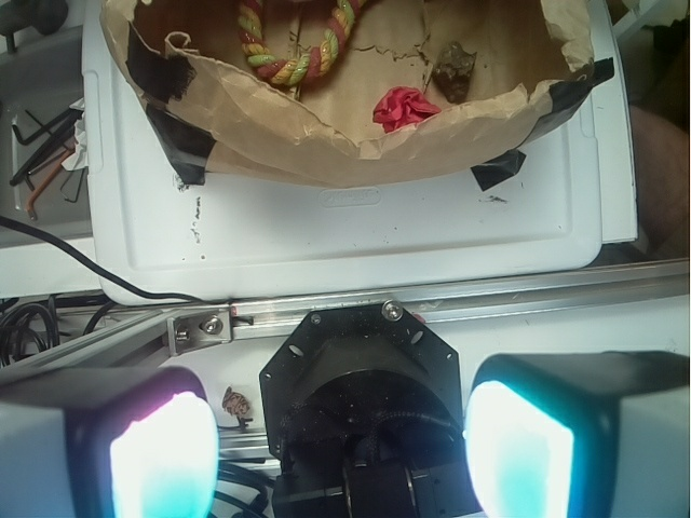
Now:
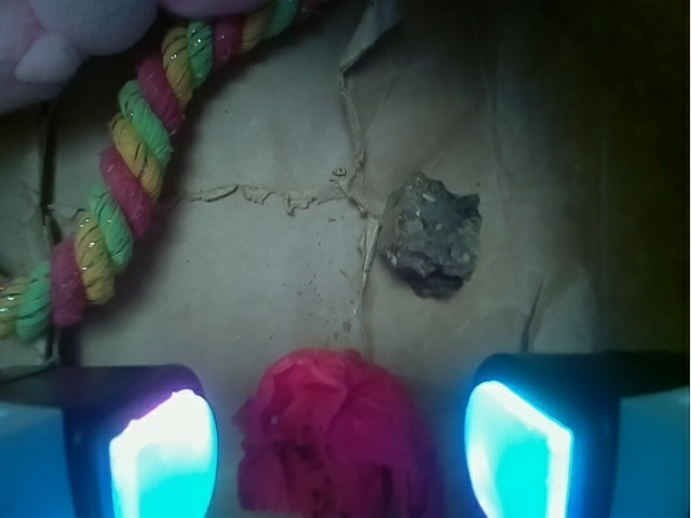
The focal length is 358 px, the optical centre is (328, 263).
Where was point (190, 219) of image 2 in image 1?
[353, 56]
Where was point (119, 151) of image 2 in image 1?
[337, 19]
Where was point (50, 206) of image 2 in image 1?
[298, 43]
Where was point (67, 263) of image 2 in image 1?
[317, 51]
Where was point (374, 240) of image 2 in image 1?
[430, 72]
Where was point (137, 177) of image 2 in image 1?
[343, 29]
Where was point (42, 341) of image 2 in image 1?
[295, 88]
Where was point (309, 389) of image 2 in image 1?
[403, 95]
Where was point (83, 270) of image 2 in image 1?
[321, 56]
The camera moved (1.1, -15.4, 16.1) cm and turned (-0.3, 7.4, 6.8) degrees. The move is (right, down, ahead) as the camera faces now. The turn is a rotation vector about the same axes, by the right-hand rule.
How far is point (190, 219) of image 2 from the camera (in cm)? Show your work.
Match in image 1: (353, 56)
Lens distortion: small
Corrected for the turn = (353, 56) rotated by (0.3, -7.4, -6.8) degrees = (282, 54)
Parallax in y = 54 − 219 = -165 px
Pixels from centre = 54 − 263 = -209 px
Depth = (focal length × move down − pixels from centre × move ahead) / parallax = (358 × (-15.4) − (-209) × 16.1) / (-165) = (-5513.2 − (-3364.9)) / (-165) = -2148.3 / (-165) = 13.0 cm
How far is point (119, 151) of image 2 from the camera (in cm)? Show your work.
Match in image 1: (337, 19)
Lens distortion: too large to triangulate
Estimated depth ≈ 9.9 cm
